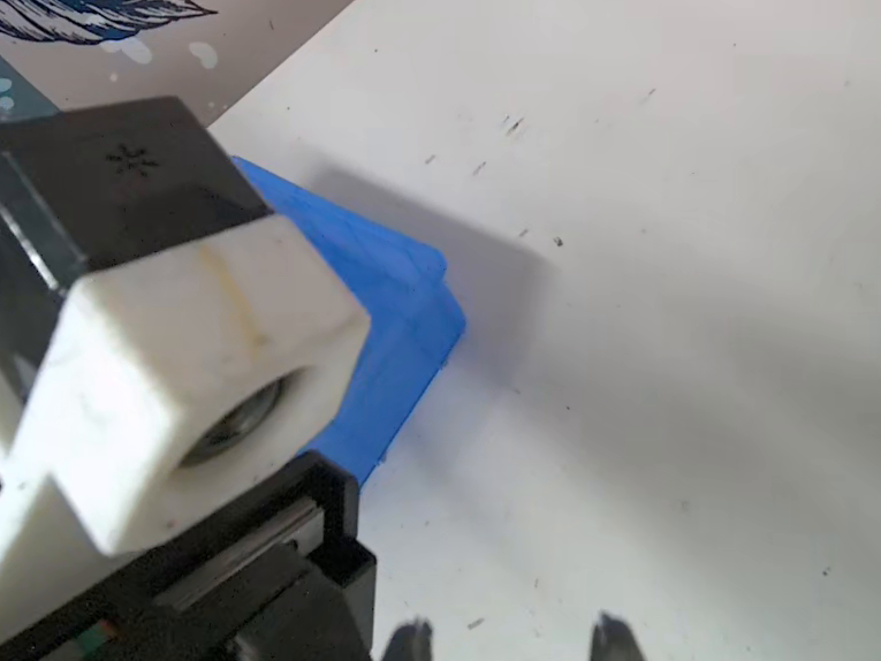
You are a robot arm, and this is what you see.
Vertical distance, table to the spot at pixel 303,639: 22 centimetres.
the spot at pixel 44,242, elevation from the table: 30 centimetres.
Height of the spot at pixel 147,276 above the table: 30 centimetres.
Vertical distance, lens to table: 35 centimetres.
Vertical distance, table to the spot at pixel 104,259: 30 centimetres.
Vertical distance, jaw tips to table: 25 centimetres.
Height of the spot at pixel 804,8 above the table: 0 centimetres.
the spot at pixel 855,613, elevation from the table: 0 centimetres.
